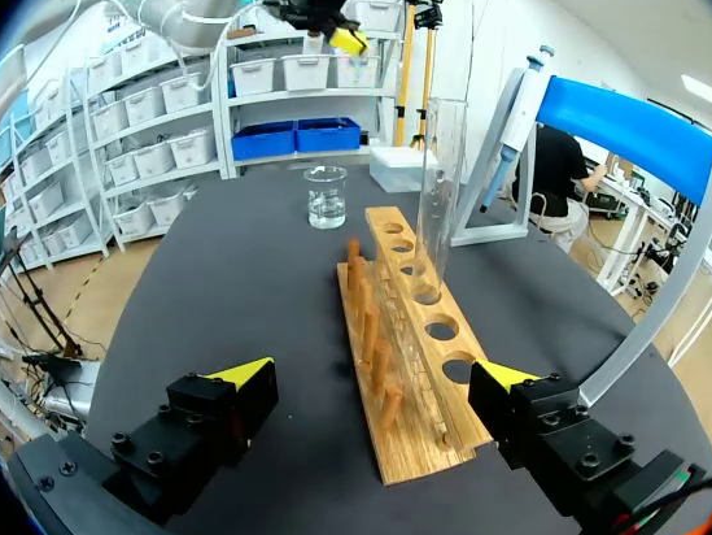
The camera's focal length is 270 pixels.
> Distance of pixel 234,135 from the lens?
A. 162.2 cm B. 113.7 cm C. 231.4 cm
A
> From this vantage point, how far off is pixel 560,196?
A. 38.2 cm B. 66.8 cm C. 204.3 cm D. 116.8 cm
D
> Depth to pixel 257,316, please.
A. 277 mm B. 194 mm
A
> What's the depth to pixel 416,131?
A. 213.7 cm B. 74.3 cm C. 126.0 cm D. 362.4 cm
A
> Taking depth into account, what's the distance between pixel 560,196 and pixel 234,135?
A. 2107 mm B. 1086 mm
A
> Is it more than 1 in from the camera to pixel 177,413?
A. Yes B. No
A
